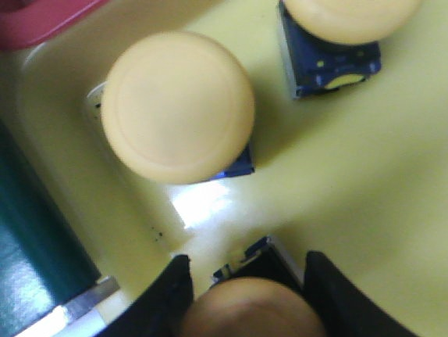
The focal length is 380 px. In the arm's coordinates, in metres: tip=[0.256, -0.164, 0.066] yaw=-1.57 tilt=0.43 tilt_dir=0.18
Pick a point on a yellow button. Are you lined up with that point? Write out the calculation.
Yellow button: pixel (251, 328)
Spot straight below the gripper: (257, 284)
Error right in the image ~ 0.001 m
Error up in the image ~ -0.002 m
Image right, in the arm's axes = (cos(yaw), sin(yaw)) = (cos(-1.57), sin(-1.57)) = (0.001, -1.000)
Image up, in the arm's axes = (-sin(yaw), cos(yaw)) = (1.000, 0.001)
Move = error right * image right + error up * image up = 0.001 * (0.001, -1.000) + (-0.002) * (1.000, 0.001) = (-0.002, -0.001) m
Goal = tip + move = (0.256, -0.164) + (-0.002, -0.001) = (0.254, -0.165) m
Distance to move = sqrt((-0.002)**2 + (-0.001)**2) = 0.002 m
Lined up (within 0.02 m)? 0.002 < 0.02, so yes
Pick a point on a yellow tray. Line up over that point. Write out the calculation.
Yellow tray: pixel (406, 196)
Spot straight below the gripper: (257, 284)
Error right in the image ~ 0.061 m
Error up in the image ~ 0.026 m
Image right, in the arm's axes = (cos(yaw), sin(yaw)) = (cos(-1.57), sin(-1.57)) = (0.001, -1.000)
Image up, in the arm's axes = (-sin(yaw), cos(yaw)) = (1.000, 0.001)
Move = error right * image right + error up * image up = 0.061 * (0.001, -1.000) + 0.026 * (1.000, 0.001) = (0.026, -0.061) m
Goal = tip + move = (0.256, -0.164) + (0.026, -0.061) = (0.282, -0.225) m
Distance to move = sqrt(0.026**2 + (-0.061)**2) = 0.066 m
Lined up before the move (within 0.02 m)? 0.066 >= 0.02, so no
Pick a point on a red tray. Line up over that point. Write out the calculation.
Red tray: pixel (38, 16)
Spot straight below the gripper: (257, 284)
Error right in the image ~ -0.080 m
Error up in the image ~ 0.096 m
Image right, in the arm's axes = (cos(yaw), sin(yaw)) = (cos(-1.57), sin(-1.57)) = (0.001, -1.000)
Image up, in the arm's axes = (-sin(yaw), cos(yaw)) = (1.000, 0.001)
Move = error right * image right + error up * image up = -0.080 * (0.001, -1.000) + 0.096 * (1.000, 0.001) = (0.096, 0.080) m
Goal = tip + move = (0.256, -0.164) + (0.096, 0.080) = (0.352, -0.084) m
Distance to move = sqrt(0.096**2 + 0.080**2) = 0.125 m
Lined up before the move (within 0.02 m)? 0.125 >= 0.02, so no
